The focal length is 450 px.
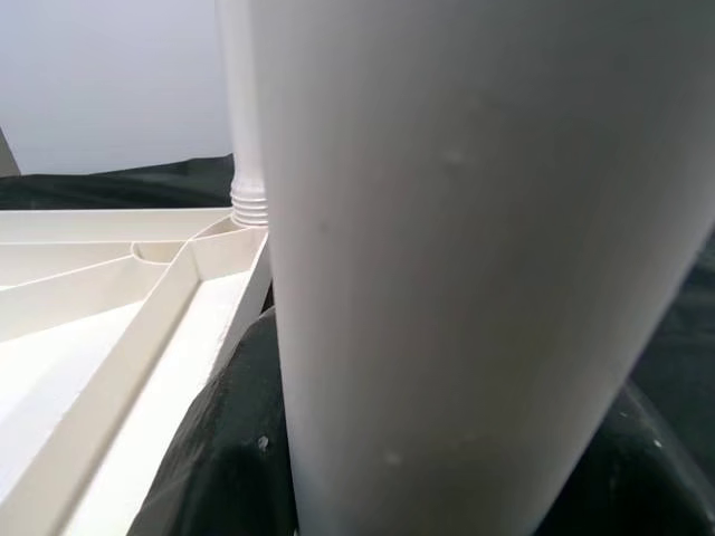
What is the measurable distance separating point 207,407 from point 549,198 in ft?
0.164

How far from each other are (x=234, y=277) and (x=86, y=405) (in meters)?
0.129

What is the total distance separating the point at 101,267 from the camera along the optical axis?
0.942 ft

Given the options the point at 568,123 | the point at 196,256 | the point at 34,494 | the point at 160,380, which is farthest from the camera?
the point at 196,256

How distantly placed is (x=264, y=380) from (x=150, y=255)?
26.7cm

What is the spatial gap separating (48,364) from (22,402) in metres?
0.029

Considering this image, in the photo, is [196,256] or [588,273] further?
[196,256]

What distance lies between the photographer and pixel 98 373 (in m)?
0.184

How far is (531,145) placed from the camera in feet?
0.147

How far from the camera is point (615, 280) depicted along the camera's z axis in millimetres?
52

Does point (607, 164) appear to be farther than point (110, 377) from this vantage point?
No

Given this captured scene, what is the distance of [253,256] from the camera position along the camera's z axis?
30.0 cm

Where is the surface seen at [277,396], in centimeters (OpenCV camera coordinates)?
(-1.1, 1.8, 6.2)

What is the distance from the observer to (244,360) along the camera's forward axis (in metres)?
0.067

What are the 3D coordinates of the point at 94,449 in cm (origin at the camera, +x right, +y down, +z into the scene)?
(-9.7, 6.9, 16.6)

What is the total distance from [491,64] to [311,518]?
61mm

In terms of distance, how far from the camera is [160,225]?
12.40 inches

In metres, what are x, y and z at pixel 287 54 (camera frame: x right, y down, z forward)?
(-0.008, -0.023, 0.050)

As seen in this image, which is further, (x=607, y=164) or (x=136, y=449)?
(x=136, y=449)

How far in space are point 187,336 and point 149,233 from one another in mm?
114

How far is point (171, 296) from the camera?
9.89 inches

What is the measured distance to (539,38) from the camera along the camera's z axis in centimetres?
4.1

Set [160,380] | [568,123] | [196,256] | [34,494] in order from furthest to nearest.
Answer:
[196,256] > [160,380] > [34,494] > [568,123]
